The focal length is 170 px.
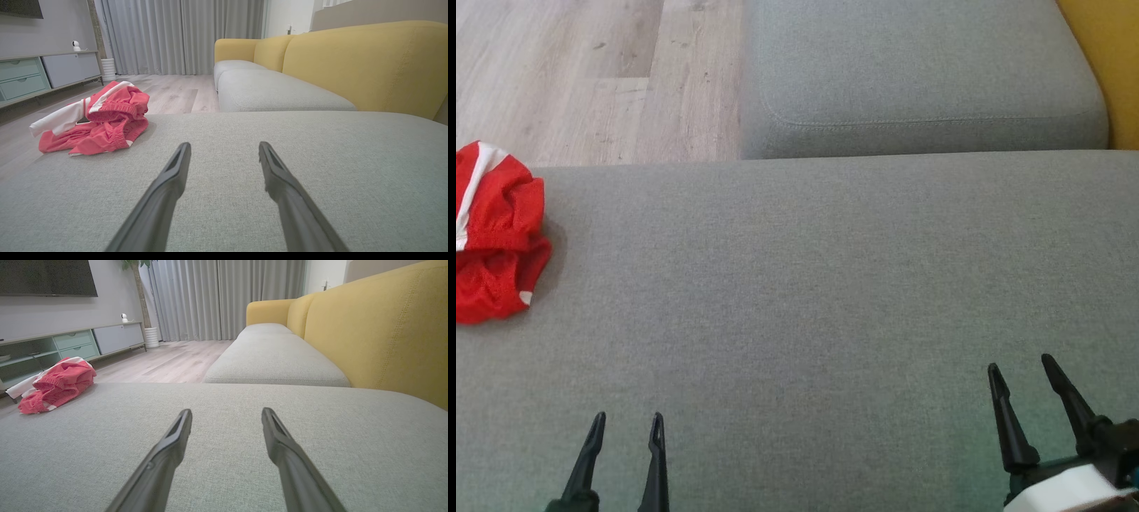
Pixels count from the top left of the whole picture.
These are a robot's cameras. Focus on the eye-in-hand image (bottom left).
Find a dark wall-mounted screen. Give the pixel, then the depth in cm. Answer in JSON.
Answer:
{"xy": [45, 277], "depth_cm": 173.7}

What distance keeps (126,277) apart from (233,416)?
3824 mm

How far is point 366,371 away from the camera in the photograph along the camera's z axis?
0.555 metres

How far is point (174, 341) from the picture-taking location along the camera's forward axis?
3.985 metres

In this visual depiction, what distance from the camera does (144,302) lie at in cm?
312.9

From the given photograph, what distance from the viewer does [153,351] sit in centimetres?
308.8

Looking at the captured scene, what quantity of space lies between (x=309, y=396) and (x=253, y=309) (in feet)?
8.753

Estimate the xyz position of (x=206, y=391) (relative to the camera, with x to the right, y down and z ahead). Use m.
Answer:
(-0.044, -0.021, 0.433)

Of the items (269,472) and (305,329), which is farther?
(305,329)

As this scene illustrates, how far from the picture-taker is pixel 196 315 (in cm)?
371.7

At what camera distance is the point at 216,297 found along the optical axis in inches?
137.23

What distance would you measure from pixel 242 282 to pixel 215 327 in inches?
38.66

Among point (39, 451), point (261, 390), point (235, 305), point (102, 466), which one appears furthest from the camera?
point (235, 305)

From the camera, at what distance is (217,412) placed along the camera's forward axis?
333mm

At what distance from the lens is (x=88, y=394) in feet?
1.560

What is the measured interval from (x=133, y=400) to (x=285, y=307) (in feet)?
8.924

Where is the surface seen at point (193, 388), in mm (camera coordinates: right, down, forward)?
(-83, -33, 468)

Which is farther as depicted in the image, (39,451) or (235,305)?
(235,305)
